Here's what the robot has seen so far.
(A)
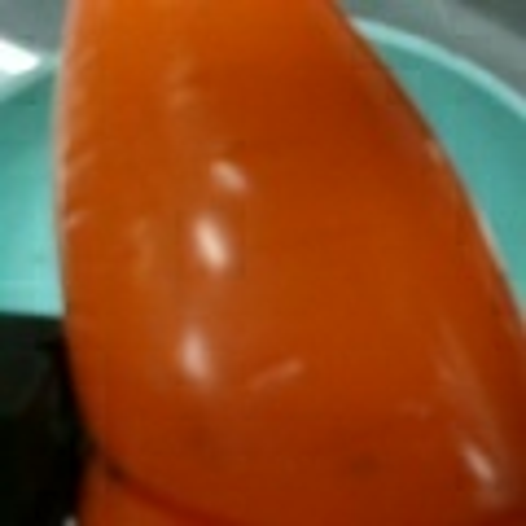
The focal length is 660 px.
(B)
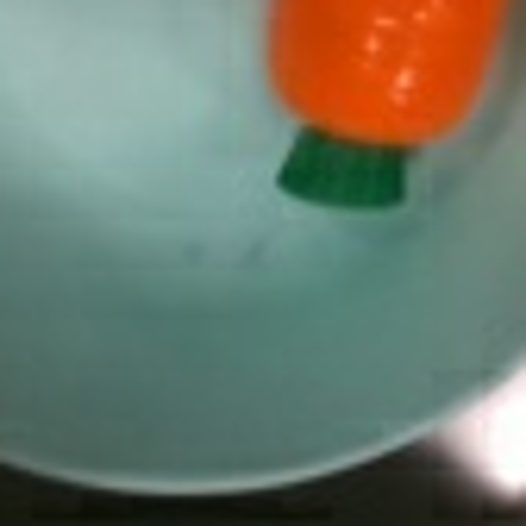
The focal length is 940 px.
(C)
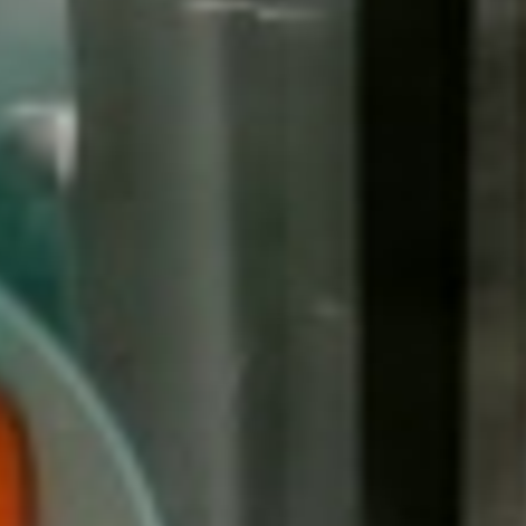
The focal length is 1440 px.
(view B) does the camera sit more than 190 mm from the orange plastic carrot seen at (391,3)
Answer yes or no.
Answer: No
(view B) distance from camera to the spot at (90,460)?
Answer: Around 140 mm.
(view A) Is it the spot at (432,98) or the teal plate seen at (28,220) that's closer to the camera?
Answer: Going with the spot at (432,98).
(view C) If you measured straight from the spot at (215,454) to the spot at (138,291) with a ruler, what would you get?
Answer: The distance is about 30 mm.
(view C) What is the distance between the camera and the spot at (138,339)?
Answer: Roughly 227 mm from the viewpoint.
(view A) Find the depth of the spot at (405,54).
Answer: It's 96 mm away.
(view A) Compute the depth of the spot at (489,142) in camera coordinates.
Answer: 109 mm from the camera.
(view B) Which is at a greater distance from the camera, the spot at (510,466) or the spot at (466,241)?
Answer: That would be the spot at (510,466).
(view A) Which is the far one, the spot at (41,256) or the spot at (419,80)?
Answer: It's the spot at (41,256).
